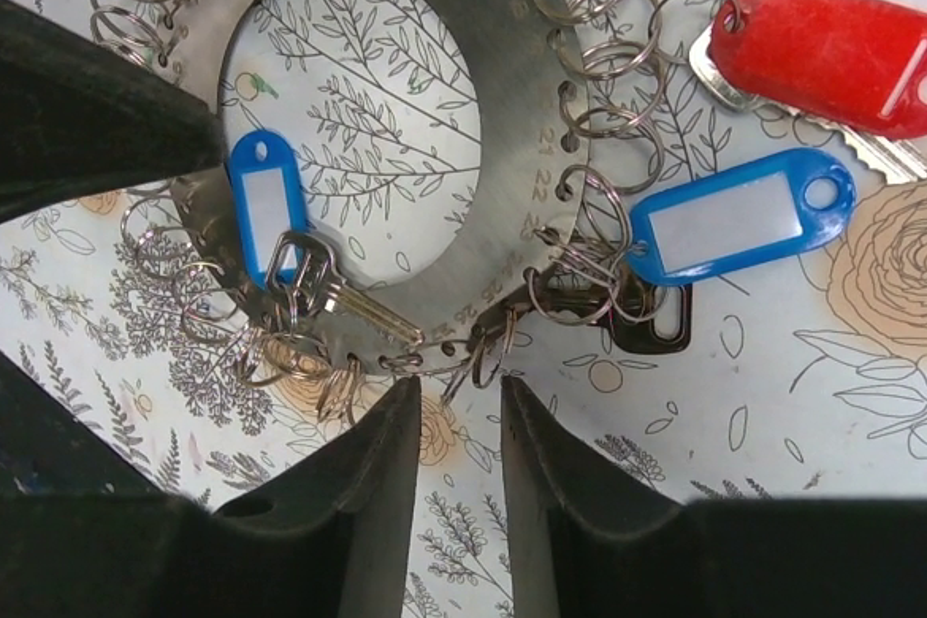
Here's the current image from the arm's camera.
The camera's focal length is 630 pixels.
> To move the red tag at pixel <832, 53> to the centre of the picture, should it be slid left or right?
left
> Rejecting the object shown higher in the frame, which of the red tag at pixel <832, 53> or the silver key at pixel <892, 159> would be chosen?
the silver key
